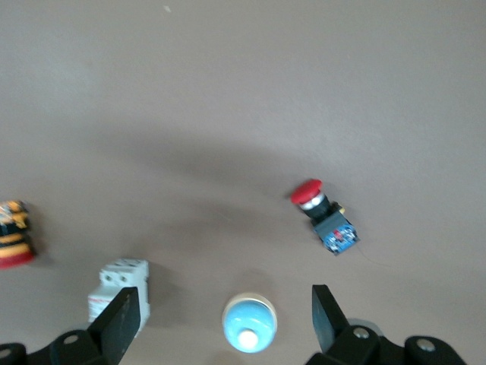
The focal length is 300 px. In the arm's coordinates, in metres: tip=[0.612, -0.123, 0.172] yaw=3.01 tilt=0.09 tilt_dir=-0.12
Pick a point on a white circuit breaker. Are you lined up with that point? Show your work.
White circuit breaker: at (124, 273)
Spot straight below the gripper: (248, 217)
Gap right in the image ≈ -0.133 m
Gap up in the image ≈ -0.053 m
Image right, in the arm's axes = (cos(yaw), sin(yaw)) = (cos(3.01), sin(3.01)) = (-0.991, 0.131)
Image up, in the arm's axes = (-sin(yaw), cos(yaw)) = (-0.131, -0.991)
Move = gap right × image right + gap up × image up = -0.133 × (-0.991, 0.131) + (-0.053) × (-0.131, -0.991) = (0.139, 0.035) m
New position = tip + move = (0.612, -0.123) + (0.139, 0.035) = (0.751, -0.088) m
Length of the move = √(0.139² + 0.035²) = 0.143 m
Lined up (within 0.02 m)? 0.143 ≥ 0.02, so no
